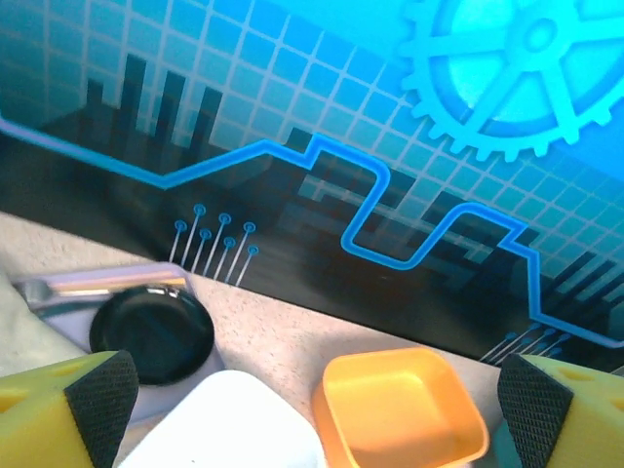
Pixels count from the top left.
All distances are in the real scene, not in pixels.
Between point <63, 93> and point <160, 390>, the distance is 366 millimetres.
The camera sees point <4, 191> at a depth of 522 millimetres.
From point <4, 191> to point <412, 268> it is 603 millimetres.
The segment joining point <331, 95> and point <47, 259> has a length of 441 millimetres.
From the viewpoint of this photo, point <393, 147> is 472 millimetres away.
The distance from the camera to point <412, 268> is 599 millimetres.
